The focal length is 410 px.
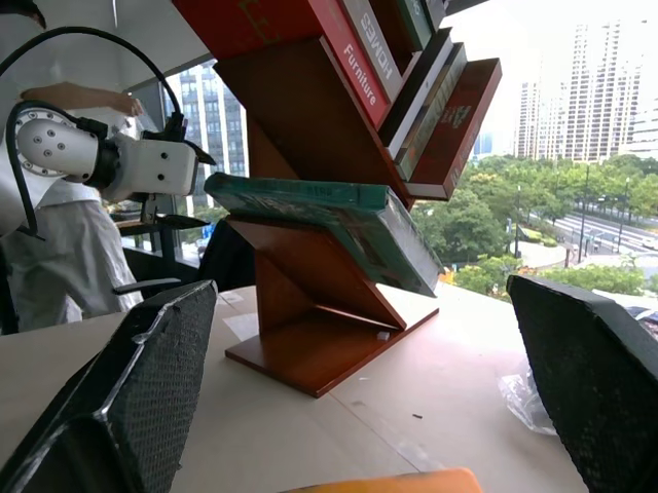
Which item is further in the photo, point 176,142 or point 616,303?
point 176,142

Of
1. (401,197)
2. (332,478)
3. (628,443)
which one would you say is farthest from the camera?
(401,197)

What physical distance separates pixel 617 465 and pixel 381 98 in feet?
1.256

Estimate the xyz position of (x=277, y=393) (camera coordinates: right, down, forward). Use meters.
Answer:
(-0.046, 0.148, 0.410)

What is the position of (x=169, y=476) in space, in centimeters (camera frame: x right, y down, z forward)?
(-2.7, 4.0, 7.1)

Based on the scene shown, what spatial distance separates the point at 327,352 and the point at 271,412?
11.1 cm

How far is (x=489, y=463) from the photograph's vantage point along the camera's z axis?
0.301 m

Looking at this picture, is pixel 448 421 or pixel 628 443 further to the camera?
pixel 448 421

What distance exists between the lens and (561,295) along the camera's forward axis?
0.079m

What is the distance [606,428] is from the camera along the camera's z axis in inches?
2.63

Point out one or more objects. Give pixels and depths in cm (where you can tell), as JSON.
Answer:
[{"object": "book", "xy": [339, 217], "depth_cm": 35.3}, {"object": "shelf", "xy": [307, 267]}, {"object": "person", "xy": [51, 257]}]

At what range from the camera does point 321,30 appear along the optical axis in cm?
32.6

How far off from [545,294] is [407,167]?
371 mm

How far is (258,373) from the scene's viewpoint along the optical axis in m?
0.451

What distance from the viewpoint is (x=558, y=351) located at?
0.079m

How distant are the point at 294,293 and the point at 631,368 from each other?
20.14 inches

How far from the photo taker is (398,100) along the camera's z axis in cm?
44.0

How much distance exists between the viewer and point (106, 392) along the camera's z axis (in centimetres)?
5.7
